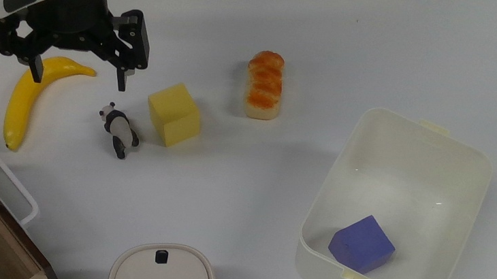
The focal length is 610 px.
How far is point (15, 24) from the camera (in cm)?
60.0
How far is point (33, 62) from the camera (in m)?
0.645
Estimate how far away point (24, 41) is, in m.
0.637
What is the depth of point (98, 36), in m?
0.602
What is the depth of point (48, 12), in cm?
54.2
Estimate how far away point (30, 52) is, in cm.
62.7
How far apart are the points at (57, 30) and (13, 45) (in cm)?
9.4
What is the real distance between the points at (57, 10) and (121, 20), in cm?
7.6
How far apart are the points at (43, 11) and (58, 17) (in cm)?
1.4
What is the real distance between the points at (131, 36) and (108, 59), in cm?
4.2
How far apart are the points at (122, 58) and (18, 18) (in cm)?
10.7
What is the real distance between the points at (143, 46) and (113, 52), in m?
0.034
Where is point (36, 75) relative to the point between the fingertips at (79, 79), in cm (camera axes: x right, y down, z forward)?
-4.3, 0.0, -2.1
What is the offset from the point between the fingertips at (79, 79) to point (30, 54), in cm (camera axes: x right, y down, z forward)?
-3.9, -1.4, -5.3
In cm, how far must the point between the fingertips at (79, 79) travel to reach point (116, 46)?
6.8
